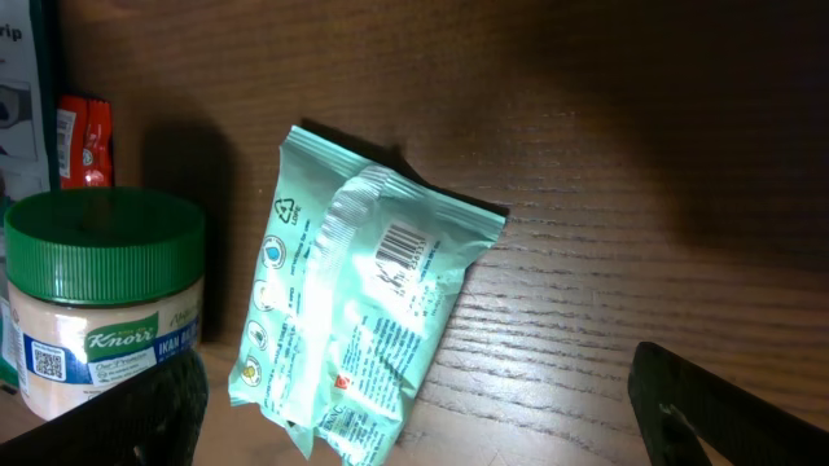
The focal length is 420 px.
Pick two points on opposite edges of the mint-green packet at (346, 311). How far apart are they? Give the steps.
Physical size ≈ 7.4 cm
Edges: (256, 272), (434, 349)
Apparent size = √((434 − 256)² + (349 − 272)²) = 194 px
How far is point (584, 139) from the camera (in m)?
0.127
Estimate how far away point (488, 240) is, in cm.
13.9
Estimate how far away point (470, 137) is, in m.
0.139
